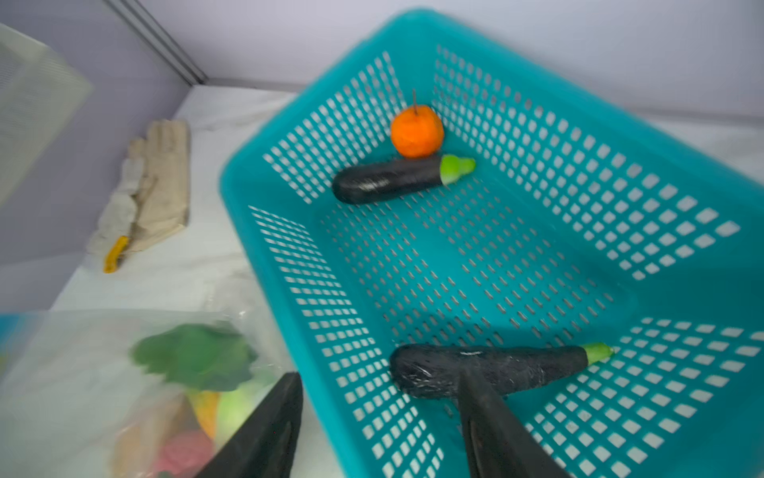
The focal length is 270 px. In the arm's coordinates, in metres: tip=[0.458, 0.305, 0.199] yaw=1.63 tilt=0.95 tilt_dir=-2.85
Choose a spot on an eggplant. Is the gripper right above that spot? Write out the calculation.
Eggplant: at (425, 367)
Spot straight below the gripper: (426, 374)
Error right in the image ≈ -0.001 m
Error up in the image ≈ 0.005 m
Image right, in the arm's axes = (cos(yaw), sin(yaw)) = (cos(1.63), sin(1.63)) = (-0.059, 0.998)
Image up, in the arm's axes = (-sin(yaw), cos(yaw)) = (-0.998, -0.059)
Move = error right × image right + error up × image up = -0.001 × (-0.059, 0.998) + 0.005 × (-0.998, -0.059) = (-0.005, -0.001) m
Target = tip + move = (0.458, 0.305) + (-0.005, -0.001) = (0.453, 0.304) m
Length of the move = √((-0.005)² + (-0.001)²) = 0.005 m
Lined up (within 0.02 m)? 0.005 < 0.02, so yes
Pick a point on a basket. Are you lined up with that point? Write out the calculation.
Basket: at (598, 234)
Spot straight below the gripper: (426, 374)
Error right in the image ≈ 0.146 m
Error up in the image ≈ 0.095 m
Image right, in the arm's axes = (cos(yaw), sin(yaw)) = (cos(1.63), sin(1.63)) = (-0.059, 0.998)
Image up, in the arm's axes = (-sin(yaw), cos(yaw)) = (-0.998, -0.059)
Move = error right × image right + error up × image up = 0.146 × (-0.059, 0.998) + 0.095 × (-0.998, -0.059) = (-0.103, 0.140) m
Target = tip + move = (0.458, 0.305) + (-0.103, 0.140) = (0.355, 0.445) m
Length of the move = √((-0.103)² + 0.140²) = 0.174 m
Lined up (within 0.02 m)? 0.174 ≥ 0.02, so no
